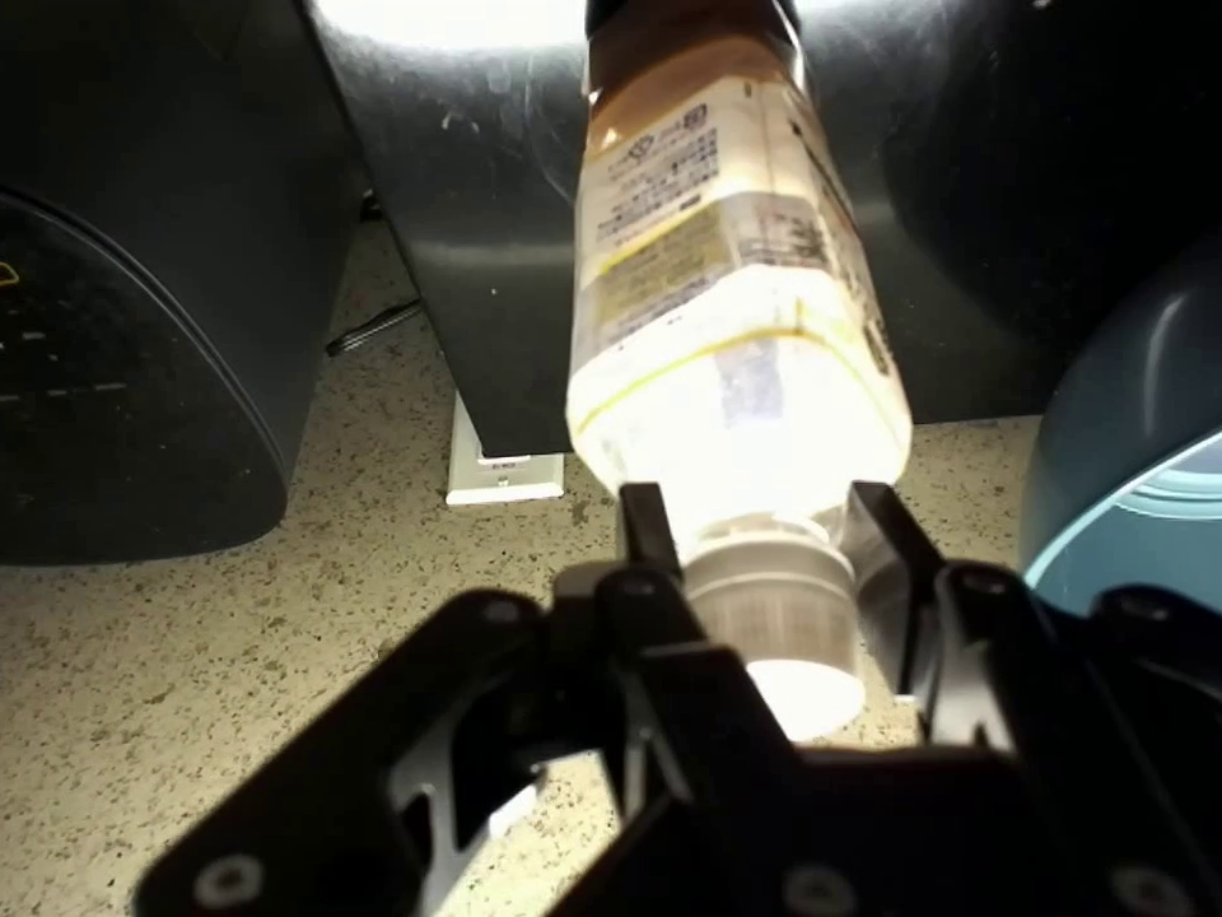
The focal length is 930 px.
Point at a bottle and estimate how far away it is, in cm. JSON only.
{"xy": [737, 405], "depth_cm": 16.9}
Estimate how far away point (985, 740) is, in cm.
10.5
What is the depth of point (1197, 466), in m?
0.43
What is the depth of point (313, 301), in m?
0.51
